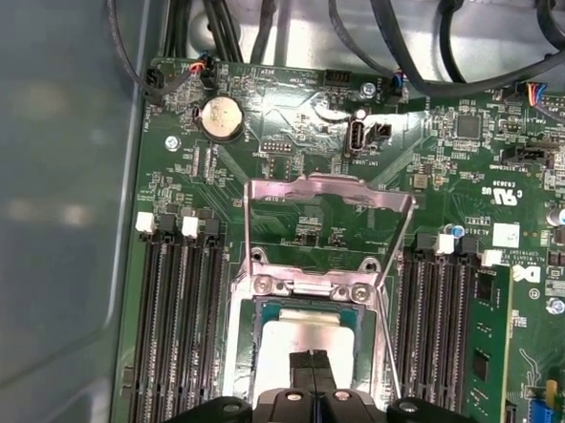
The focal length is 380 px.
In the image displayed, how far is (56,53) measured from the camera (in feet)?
0.411

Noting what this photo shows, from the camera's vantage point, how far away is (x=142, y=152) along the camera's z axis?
0.188m

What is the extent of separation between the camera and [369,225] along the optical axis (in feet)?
0.608

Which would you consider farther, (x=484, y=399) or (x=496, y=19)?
(x=496, y=19)

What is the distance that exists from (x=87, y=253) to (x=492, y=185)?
189 millimetres

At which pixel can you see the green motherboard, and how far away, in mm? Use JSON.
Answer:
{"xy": [272, 123], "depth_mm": 189}

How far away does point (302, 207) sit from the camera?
0.186 metres

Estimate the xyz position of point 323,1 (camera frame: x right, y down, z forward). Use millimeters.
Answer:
(22, -115, 206)

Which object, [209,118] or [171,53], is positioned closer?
[209,118]

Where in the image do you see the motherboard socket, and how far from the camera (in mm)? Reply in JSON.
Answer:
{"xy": [314, 285], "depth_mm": 179}

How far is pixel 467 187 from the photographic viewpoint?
0.186 meters

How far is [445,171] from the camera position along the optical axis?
0.187 metres

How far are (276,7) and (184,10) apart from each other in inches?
2.01

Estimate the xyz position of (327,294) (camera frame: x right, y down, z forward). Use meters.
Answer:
(0.021, 0.039, 0.179)

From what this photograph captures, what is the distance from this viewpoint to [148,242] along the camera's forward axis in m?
0.179

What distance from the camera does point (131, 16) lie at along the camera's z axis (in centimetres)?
17.3

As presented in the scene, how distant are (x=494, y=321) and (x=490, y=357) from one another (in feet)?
0.051

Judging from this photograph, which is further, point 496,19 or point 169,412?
point 496,19

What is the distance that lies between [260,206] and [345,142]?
0.053 metres
